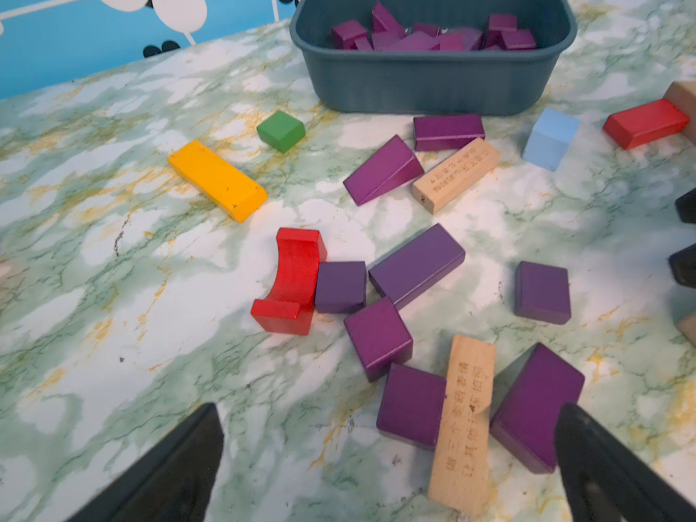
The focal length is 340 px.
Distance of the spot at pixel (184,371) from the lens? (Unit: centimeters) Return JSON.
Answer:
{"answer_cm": 22.5}
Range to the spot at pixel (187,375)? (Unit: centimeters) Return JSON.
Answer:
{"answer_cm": 22.4}
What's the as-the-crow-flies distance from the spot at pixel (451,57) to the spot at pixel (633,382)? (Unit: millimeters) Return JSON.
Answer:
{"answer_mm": 235}
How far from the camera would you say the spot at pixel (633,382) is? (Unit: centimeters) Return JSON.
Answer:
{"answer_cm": 18.7}
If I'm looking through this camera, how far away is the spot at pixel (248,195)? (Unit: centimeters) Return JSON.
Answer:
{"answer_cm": 26.8}
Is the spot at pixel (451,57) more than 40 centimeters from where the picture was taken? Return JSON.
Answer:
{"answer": false}
